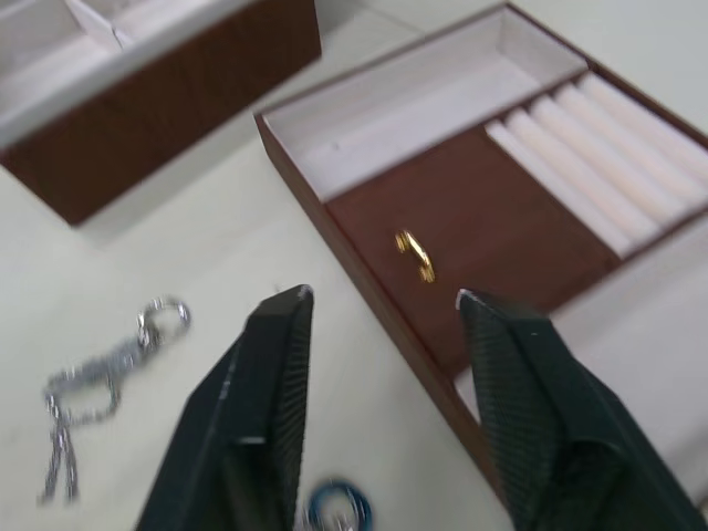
How far is the spot at 37,53 located from the spot at 543,55 (centimetres)? No need to be exact. Tell me briefly. Answer: Roughly 31 cm in a straight line.
Which one's nearer, the spot at 426,39 or the spot at 371,256? Answer in a sentence. Answer: The spot at 371,256 is the nearer one.
Is the spot at 37,53 less than 50 cm away from where the picture was taken? Answer: yes
